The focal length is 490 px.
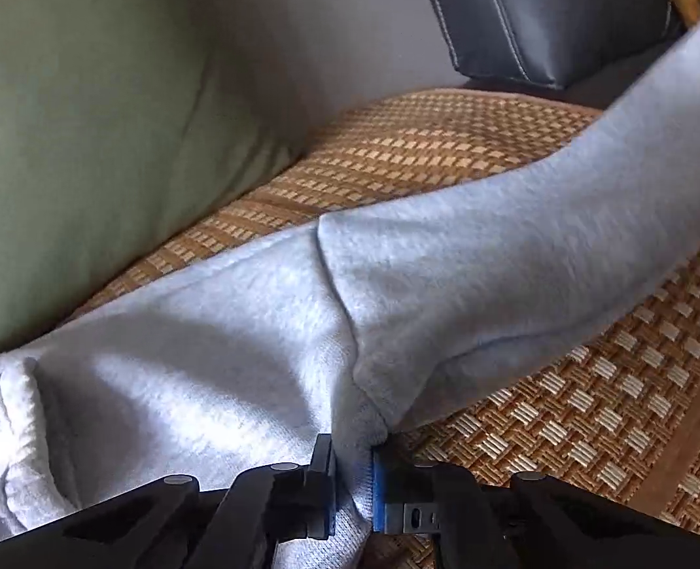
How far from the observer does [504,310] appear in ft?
0.59

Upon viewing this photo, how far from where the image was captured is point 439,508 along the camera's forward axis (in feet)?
0.27

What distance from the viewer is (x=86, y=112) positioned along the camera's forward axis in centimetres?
32.7

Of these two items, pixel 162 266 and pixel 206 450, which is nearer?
pixel 206 450

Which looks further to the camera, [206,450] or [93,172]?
[93,172]

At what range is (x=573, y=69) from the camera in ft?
1.68

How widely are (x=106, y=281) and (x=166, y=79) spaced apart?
177 mm

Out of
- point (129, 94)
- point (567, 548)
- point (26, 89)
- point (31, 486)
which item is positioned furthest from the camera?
point (129, 94)

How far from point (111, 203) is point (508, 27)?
468 mm

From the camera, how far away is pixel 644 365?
0.17 m

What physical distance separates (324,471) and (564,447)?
0.312ft

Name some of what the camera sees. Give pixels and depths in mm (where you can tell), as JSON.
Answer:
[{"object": "green cushion", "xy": [24, 126], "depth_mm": 300}, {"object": "sleeve", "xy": [559, 225]}, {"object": "light grey sweatshirt", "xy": [199, 343]}, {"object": "woven mat", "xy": [689, 441], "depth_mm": 138}]

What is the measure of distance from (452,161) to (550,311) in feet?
0.53

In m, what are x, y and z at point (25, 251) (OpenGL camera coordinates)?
(-0.255, 0.031, -0.325)

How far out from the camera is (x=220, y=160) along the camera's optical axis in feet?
1.34

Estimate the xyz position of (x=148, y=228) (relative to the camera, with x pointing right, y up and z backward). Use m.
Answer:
(-0.168, 0.049, -0.382)

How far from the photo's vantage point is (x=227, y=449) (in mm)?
173

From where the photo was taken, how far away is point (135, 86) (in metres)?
0.35
